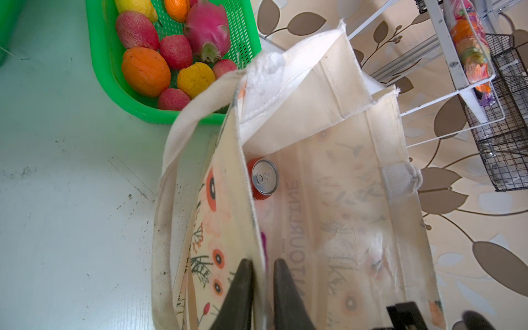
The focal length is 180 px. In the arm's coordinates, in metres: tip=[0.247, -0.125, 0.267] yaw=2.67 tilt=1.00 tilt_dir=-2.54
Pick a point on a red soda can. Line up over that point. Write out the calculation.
Red soda can: at (264, 178)
Going straight down, the gripper lands at: (164, 252)
Gap right in the picture ≈ 0.103 m
Gap up in the picture ≈ 0.098 m
Picture right, in the arm's axes = (cos(yaw), sin(yaw)) = (cos(2.67), sin(2.67)) = (-0.891, 0.454)
Picture up, in the arm's axes = (-sin(yaw), cos(yaw)) = (-0.454, -0.891)
Move = gap right × picture right + gap up × picture up = 0.103 × (-0.891, 0.454) + 0.098 × (-0.454, -0.891) = (-0.136, -0.041) m
New position = tip + move = (0.247, -0.125) + (-0.136, -0.041) = (0.111, -0.166) m
Length of the move = √((-0.136)² + (-0.041)²) = 0.142 m
Lined up to begin with (within 0.02 m)? 0.142 ≥ 0.02, so no
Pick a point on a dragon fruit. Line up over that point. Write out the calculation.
Dragon fruit: at (207, 28)
Going straight down, the gripper lands at: (164, 252)
Gap right in the picture ≈ -0.006 m (as if seen from straight overhead; perspective puts the point's pixel right of the landing spot)
Gap up in the picture ≈ 0.343 m
Picture right, in the arm's axes = (cos(yaw), sin(yaw)) = (cos(2.67), sin(2.67)) = (-0.891, 0.454)
Picture up, in the arm's axes = (-sin(yaw), cos(yaw)) = (-0.454, -0.891)
Move = gap right × picture right + gap up × picture up = -0.006 × (-0.891, 0.454) + 0.343 × (-0.454, -0.891) = (-0.150, -0.308) m
New position = tip + move = (0.247, -0.125) + (-0.150, -0.308) = (0.097, -0.433) m
Length of the move = √((-0.150)² + (-0.308)²) = 0.343 m
Lined up to begin with (within 0.02 m)? 0.343 ≥ 0.02, so no
